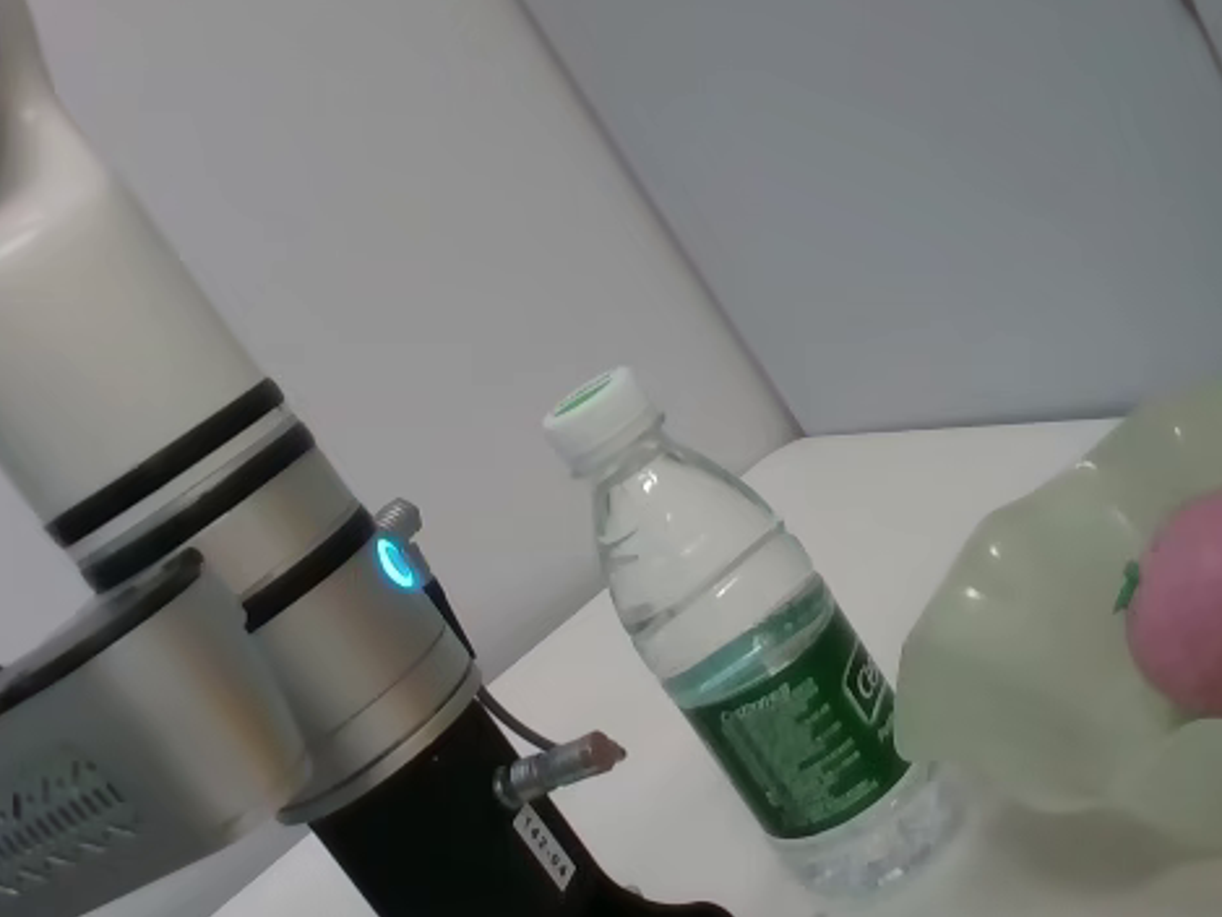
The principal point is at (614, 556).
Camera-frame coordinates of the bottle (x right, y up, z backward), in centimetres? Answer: (3.8, -3.1, -46.6)
